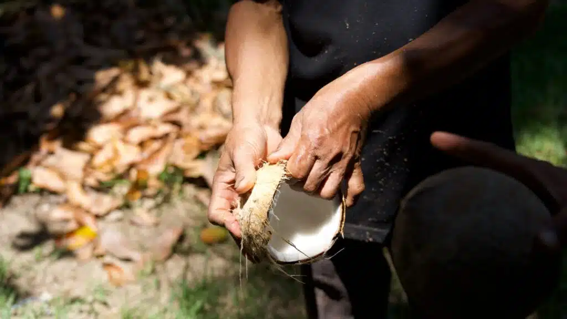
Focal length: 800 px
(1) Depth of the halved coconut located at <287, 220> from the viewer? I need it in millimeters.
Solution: It's 846 millimeters away.
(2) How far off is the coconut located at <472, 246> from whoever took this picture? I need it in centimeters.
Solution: Somewhere near 81.4 centimeters.
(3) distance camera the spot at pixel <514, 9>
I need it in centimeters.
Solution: About 73.7 centimeters.
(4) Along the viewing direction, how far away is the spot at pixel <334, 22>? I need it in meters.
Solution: About 0.812 meters from the camera.
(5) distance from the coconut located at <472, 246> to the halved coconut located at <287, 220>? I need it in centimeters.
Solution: Just about 19.3 centimeters.
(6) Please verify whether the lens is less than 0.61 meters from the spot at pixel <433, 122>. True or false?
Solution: false
